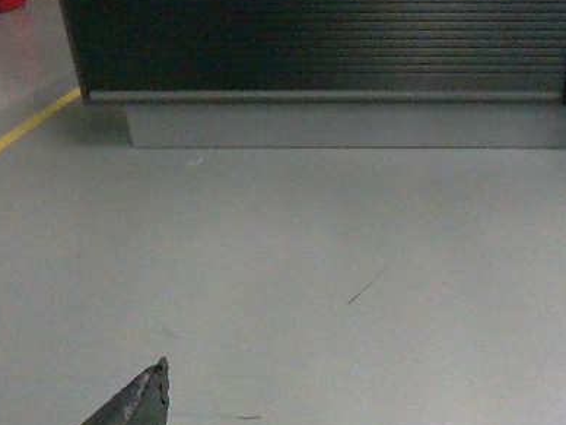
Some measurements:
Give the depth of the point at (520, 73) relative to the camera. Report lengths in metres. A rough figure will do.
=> Its depth is about 1.54 metres.
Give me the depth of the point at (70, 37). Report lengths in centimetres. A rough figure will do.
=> Roughly 167 centimetres from the viewpoint.
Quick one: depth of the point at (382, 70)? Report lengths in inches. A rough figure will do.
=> Close to 63 inches.
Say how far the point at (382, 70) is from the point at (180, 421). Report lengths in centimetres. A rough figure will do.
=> Just about 109 centimetres.
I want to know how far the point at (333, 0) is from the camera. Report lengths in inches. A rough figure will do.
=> It's 61 inches away.
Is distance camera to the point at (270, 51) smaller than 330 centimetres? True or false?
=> True
